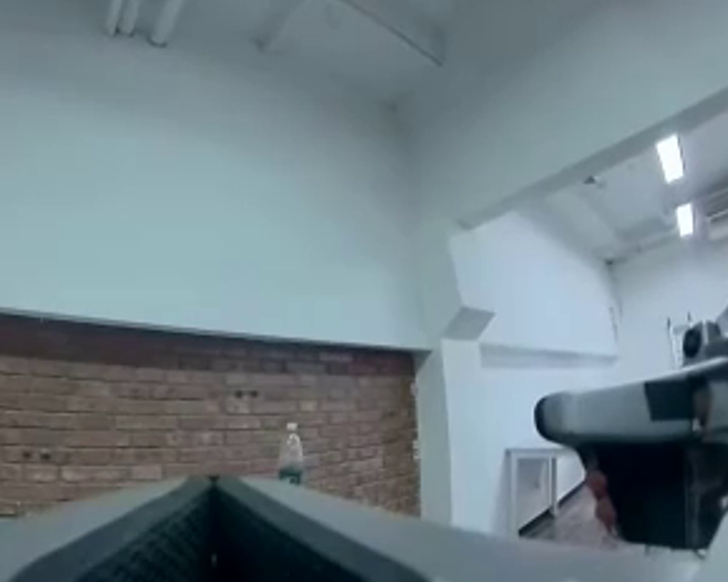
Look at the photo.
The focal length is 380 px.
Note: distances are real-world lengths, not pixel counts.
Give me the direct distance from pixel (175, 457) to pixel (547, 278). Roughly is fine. 3.6 meters
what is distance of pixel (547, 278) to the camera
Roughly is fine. 3.7 meters
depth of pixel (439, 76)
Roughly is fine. 2.3 meters
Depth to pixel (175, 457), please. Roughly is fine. 1.1 meters
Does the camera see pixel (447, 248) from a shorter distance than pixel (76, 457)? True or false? false
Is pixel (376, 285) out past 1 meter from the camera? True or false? true
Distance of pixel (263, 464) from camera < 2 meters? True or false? true
